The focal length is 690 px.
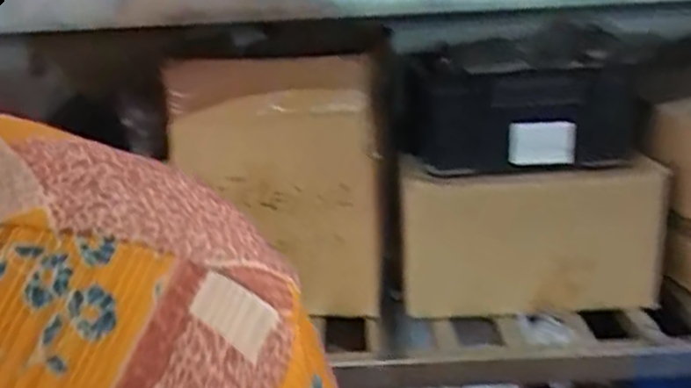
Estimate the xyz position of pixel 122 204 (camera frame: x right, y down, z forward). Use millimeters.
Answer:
(-47, 2, 146)

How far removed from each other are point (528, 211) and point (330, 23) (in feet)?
1.342

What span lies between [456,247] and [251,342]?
2.450ft

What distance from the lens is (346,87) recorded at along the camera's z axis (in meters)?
0.829

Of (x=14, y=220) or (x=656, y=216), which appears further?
(x=656, y=216)

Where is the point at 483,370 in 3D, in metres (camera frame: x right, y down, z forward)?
(0.164, 0.210, 0.818)

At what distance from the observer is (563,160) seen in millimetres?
875

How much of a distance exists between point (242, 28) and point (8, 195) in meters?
1.033

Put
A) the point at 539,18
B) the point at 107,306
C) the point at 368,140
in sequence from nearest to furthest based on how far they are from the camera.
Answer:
the point at 107,306
the point at 368,140
the point at 539,18

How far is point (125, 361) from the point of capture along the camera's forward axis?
0.131m

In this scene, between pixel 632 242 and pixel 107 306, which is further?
pixel 632 242

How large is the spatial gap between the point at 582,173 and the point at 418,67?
26.1 centimetres

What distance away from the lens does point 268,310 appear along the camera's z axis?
0.154 meters

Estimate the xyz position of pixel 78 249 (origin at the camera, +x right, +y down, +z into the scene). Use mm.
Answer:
(-53, 11, 137)

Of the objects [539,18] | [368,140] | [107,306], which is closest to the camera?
[107,306]

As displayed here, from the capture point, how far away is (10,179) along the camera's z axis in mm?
142

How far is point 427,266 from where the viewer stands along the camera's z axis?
2.953 ft

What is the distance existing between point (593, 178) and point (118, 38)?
0.629m

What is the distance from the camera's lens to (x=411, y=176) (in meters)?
0.873

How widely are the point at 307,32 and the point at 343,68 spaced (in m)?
0.249

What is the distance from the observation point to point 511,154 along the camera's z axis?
2.925 ft

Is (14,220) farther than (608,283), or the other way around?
(608,283)

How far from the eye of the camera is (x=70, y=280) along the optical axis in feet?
0.438
